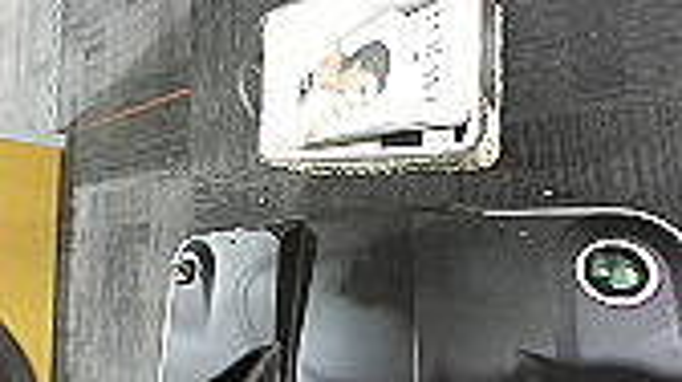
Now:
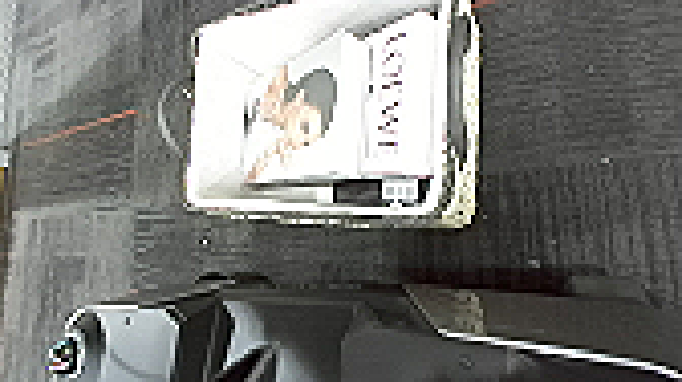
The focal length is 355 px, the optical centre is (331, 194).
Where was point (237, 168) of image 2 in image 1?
[294, 132]
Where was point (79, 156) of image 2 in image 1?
[136, 134]
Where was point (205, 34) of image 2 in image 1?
[270, 18]
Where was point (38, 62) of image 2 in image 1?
[88, 53]
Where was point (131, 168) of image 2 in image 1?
[188, 142]
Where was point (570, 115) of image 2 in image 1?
[576, 73]
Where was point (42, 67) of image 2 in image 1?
[92, 56]
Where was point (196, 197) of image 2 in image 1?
[271, 149]
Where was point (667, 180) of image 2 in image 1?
[653, 120]
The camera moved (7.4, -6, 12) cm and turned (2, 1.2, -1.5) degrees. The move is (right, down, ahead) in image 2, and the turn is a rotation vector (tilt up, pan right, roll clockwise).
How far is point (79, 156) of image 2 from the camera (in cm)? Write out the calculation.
Same point in image 1: (136, 134)
Lens distortion: small
With the camera's turn undone = (136, 134) rotated by (-2, -1.2, 1.5) degrees = (129, 141)
Disparity in x = 129 - 79 = 50 px
Pixels from centre = 129 - 331 = -202 px
Depth = (focal length * move right - pixels from centre * move ahead) / disparity = (355 * 7.4 - (-202) * 12) / 50 = (2627 - (-2424)) / 50 = 5051 / 50 = 101.0 cm
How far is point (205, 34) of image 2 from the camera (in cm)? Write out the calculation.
Same point in image 1: (270, 18)
Lens distortion: small
With the camera's turn undone = (270, 18) rotated by (-2, -1.2, 1.5) degrees = (268, 31)
Disparity in x = 268 - 205 = 63 px
Pixels from centre = 268 - 331 = -63 px
Depth = (focal length * move right - pixels from centre * move ahead) / disparity = (355 * 7.4 - (-63) * 12) / 63 = (2627 - (-756)) / 63 = 3383 / 63 = 53.7 cm
